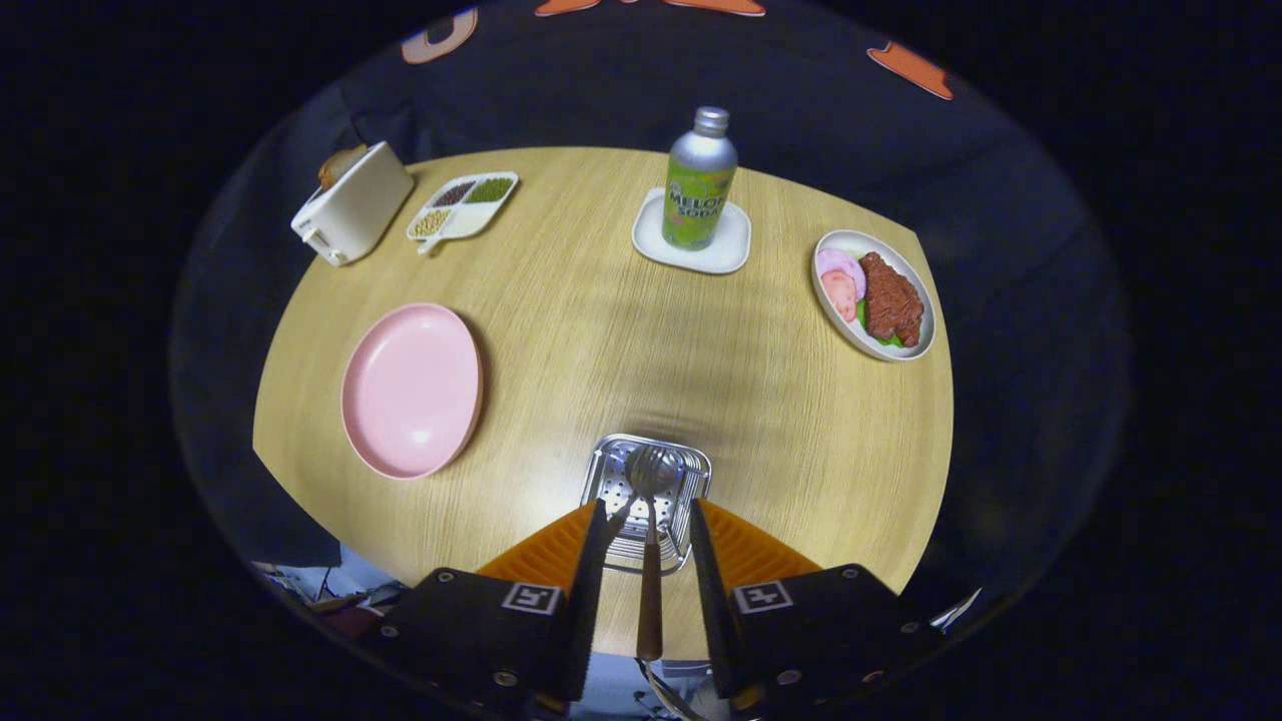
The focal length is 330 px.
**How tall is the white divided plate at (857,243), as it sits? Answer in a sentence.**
Its top is 3.3 centimeters up.

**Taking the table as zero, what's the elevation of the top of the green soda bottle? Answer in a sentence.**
Its top is 17.5 centimeters up.

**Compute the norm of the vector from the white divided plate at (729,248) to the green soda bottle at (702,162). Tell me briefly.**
Just about 15.1 centimeters.

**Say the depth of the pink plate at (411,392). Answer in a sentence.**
I'd say 28.9 centimeters.

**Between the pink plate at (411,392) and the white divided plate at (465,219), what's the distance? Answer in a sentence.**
That's roughly 27.1 centimeters.

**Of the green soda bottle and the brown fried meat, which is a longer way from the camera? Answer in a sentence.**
The more distant is the brown fried meat.

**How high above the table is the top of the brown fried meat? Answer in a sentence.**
Its top is 4.1 centimeters up.

